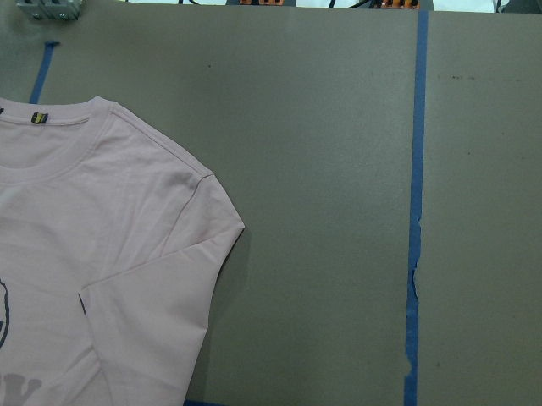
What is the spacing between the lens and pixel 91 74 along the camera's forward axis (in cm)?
42.0

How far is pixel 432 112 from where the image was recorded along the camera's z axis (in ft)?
1.231

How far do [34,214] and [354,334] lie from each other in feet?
1.054

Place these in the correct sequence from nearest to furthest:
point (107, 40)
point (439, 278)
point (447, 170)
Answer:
point (439, 278) < point (447, 170) < point (107, 40)

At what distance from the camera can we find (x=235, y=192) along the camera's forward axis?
0.371m

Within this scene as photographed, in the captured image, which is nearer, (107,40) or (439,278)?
(439,278)

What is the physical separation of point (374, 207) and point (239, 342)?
0.168 m

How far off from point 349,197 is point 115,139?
0.240 meters

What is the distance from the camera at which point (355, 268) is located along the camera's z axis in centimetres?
34.2

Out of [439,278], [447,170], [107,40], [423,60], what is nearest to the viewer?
[439,278]

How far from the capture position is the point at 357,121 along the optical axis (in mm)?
379

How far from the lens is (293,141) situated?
0.379 metres

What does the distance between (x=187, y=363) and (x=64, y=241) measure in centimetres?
16.5

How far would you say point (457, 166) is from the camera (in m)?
0.358

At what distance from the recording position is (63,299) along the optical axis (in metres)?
0.357

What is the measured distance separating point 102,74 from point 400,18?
0.320 meters

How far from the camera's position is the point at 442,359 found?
31.6 centimetres

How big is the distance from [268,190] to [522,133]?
0.791 ft

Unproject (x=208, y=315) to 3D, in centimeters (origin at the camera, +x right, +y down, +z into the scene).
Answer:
(-5.5, 9.9, 34.2)

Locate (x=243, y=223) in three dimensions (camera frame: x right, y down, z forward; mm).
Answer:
(-26, 20, 362)

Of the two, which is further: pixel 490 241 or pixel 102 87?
pixel 102 87

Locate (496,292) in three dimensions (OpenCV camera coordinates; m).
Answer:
(0.187, 0.076, 0.326)
